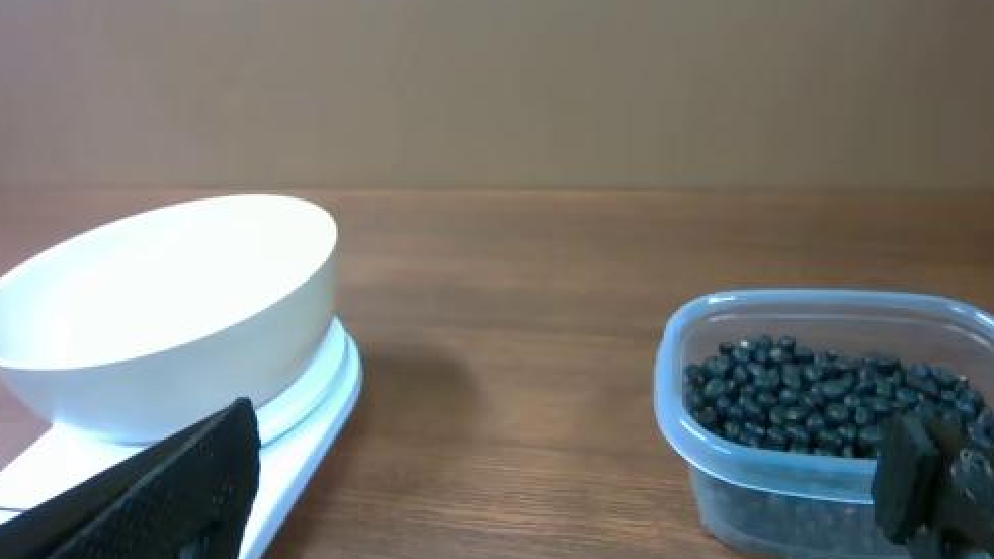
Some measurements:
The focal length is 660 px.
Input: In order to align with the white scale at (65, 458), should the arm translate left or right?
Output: Looks like left.
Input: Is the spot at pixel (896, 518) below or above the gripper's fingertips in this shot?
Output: In the shot, the spot at pixel (896, 518) is below the gripper's fingertips.
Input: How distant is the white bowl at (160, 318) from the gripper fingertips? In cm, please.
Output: The white bowl at (160, 318) is 38.9 cm away.
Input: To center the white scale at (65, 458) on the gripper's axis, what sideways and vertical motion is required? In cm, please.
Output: Go 25.8 cm left and 18.1 cm down.
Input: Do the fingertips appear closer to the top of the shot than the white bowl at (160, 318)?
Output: No.
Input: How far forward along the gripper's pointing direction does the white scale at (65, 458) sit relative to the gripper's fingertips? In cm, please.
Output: Still 17.0 cm.
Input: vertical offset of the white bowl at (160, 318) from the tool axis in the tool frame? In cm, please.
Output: You'd move 15.4 cm down.
